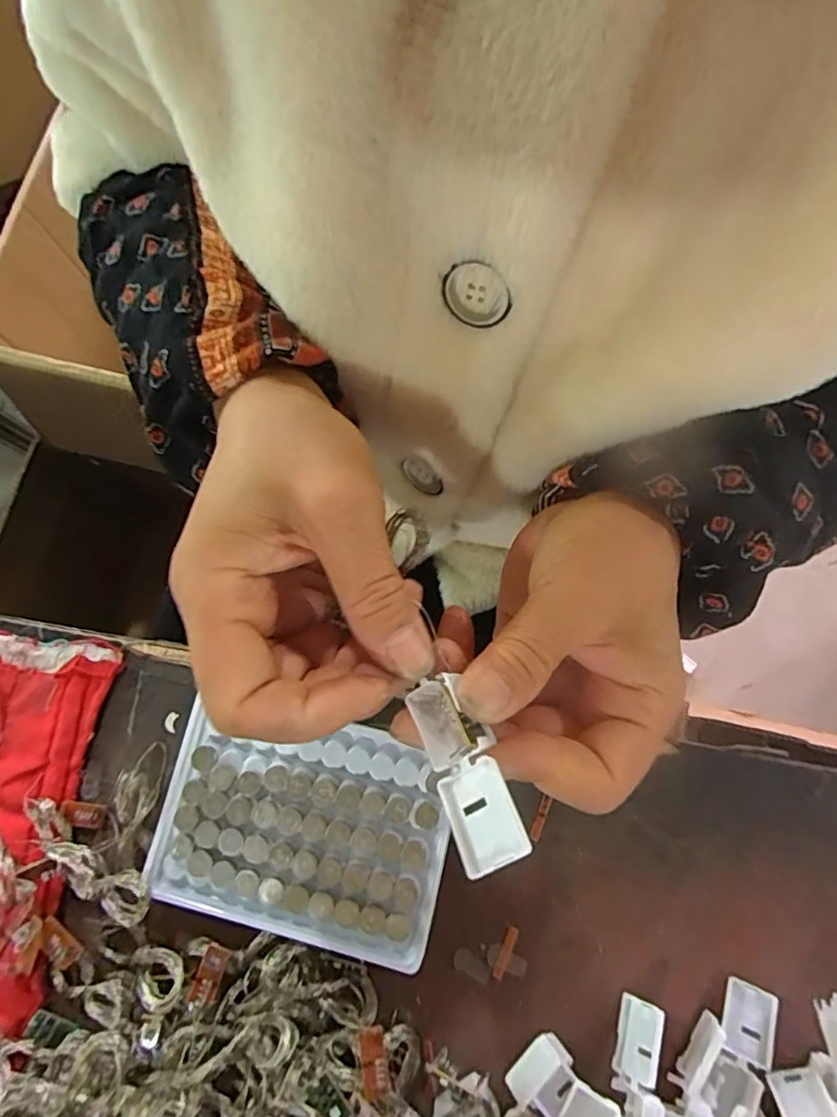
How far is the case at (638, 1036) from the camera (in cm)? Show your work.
Opposite edges: (645, 1000), (632, 1086)
Physical span ≈ 3.6 cm
Span in pixels = √((645 - 632)² + (1086 - 1000)²) = 87 px
Focal length ≈ 590 px
Distance from the camera = focal length · physical span / span in pixels = 590 · 3.6 / 87 = 24.4 cm
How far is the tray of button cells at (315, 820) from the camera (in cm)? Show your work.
Opposite edges: (167, 786), (443, 868)
Physical span ≈ 13.3 cm
Span in pixels = √((443 - 167)² + (868 - 786)²) = 288 px
Distance from the camera = focal length · physical span / span in pixels = 590 · 13.3 / 288 = 27.2 cm
